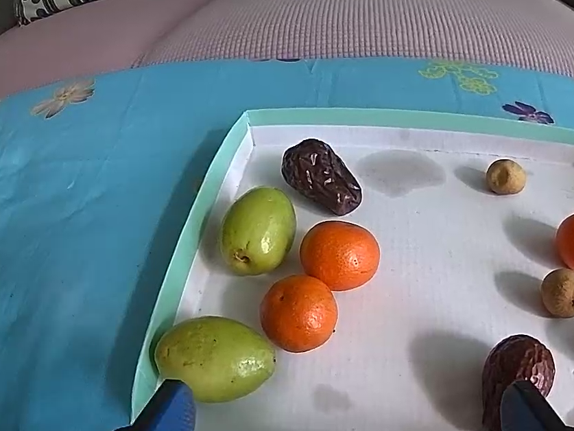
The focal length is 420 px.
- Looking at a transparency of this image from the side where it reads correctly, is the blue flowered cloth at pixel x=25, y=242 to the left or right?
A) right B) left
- B) left
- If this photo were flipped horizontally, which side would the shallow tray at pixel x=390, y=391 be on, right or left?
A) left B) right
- A) left
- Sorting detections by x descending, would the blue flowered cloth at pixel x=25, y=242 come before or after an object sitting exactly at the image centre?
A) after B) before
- A) after
